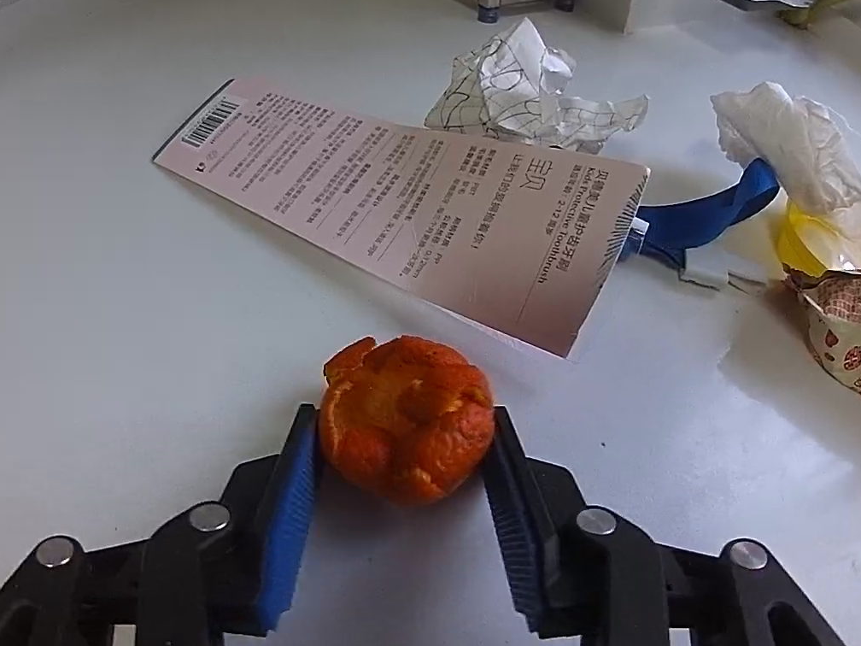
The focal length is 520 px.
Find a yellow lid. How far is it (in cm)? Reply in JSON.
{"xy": [805, 239], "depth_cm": 15.2}
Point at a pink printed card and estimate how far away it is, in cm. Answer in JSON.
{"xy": [403, 205], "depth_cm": 16.2}
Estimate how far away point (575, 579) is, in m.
0.068
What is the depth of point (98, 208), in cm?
18.5
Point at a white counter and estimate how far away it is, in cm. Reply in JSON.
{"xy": [19, 316], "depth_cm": 15.2}
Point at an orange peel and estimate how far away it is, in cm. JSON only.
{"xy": [407, 419], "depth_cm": 10.6}
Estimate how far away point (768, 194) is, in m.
0.154
